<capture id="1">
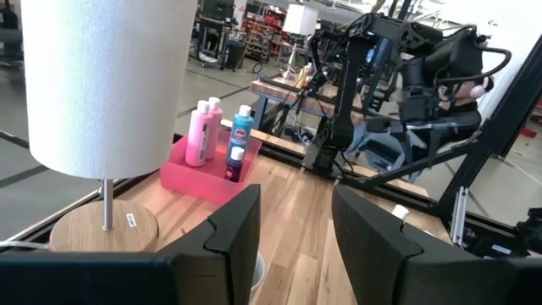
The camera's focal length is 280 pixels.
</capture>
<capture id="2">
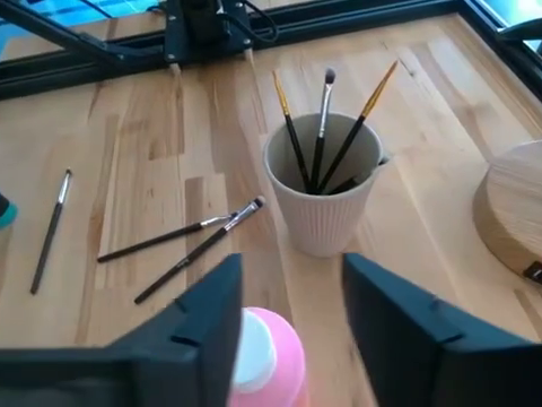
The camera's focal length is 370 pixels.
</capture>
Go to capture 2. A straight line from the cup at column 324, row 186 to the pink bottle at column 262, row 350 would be 18.0 cm long.
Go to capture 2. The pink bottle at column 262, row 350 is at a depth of 14.0 cm.
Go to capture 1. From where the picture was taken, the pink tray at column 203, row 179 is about 56.0 cm away.
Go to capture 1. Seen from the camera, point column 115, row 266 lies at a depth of 3.5 cm.
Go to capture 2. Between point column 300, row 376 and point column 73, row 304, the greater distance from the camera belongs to point column 73, row 304.
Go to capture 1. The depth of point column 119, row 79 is 26.3 cm.
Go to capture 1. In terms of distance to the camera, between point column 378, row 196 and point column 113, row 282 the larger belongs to point column 378, row 196.
